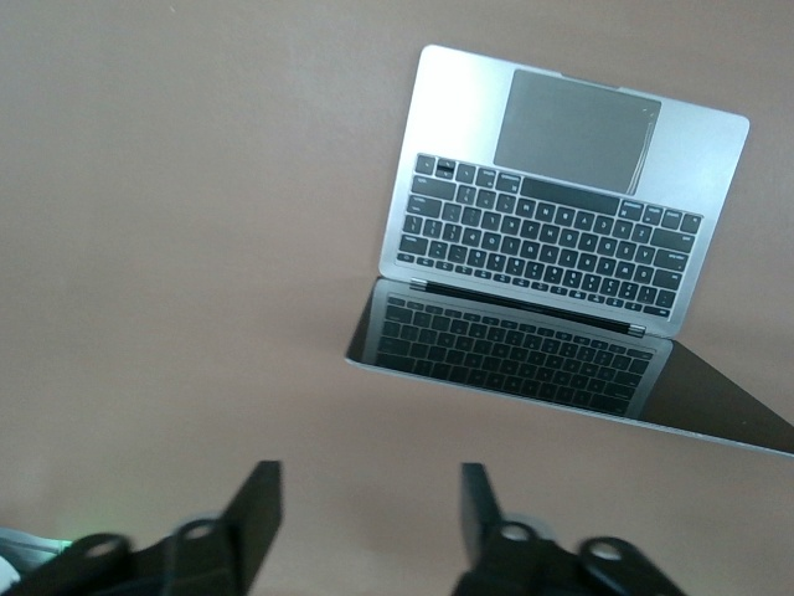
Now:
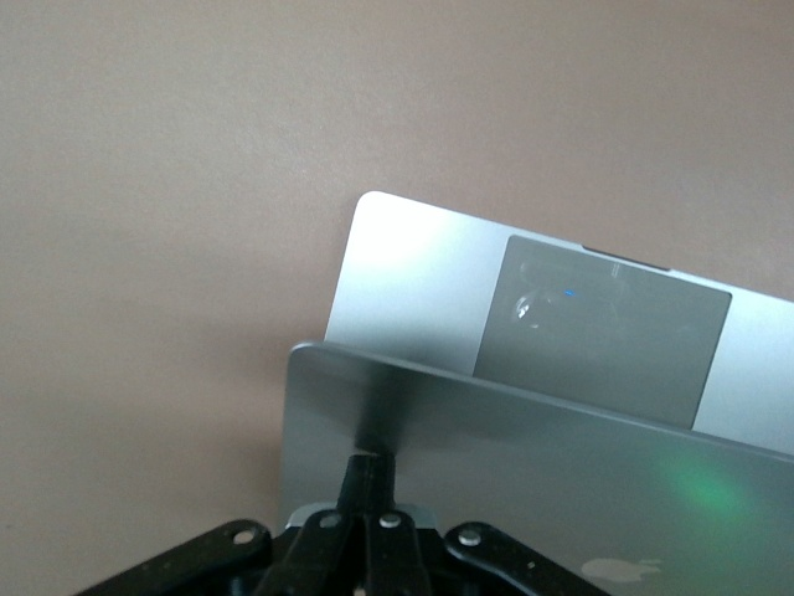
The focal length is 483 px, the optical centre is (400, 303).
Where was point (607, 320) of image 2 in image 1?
[578, 123]
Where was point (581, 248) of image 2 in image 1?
[560, 76]
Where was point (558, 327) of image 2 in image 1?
[547, 128]
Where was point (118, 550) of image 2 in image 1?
[289, 280]
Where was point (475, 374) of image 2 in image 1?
[494, 164]
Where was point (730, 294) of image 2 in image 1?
[659, 102]
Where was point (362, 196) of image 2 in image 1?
[424, 49]
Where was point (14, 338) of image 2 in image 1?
[226, 153]
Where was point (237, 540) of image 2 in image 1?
on the gripper
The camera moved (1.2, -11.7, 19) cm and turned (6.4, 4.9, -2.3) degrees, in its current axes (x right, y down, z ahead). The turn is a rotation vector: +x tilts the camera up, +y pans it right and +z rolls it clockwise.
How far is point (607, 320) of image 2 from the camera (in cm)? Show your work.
Same point in image 1: (578, 123)
Lens distortion: small
Corrected for the turn = (578, 123) rotated by (-6.4, -4.9, 2.3) degrees = (533, 192)
Disparity in y = 192 − 320 = -128 px
Pixels from centre = 192 − 303 = -111 px
Depth = (focal length × move down − pixels from centre × move ahead) / disparity = (483 × (-11.7) − (-111) × 19) / (-128) = (-5651.1 − (-2109)) / (-128) = -3542.1 / (-128) = 27.7 cm
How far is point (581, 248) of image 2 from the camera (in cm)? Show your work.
Same point in image 1: (560, 76)
Lens distortion: small
Corrected for the turn = (560, 76) rotated by (-6.4, -4.9, 2.3) degrees = (517, 149)
Disparity in y = 149 − 248 = -99 px
Pixels from centre = 149 − 303 = -154 px
Depth = (focal length × move down − pixels from centre × move ahead) / disparity = (483 × (-11.7) − (-154) × 19) / (-99) = (-5651.1 − (-2926)) / (-99) = -2725.1 / (-99) = 27.5 cm
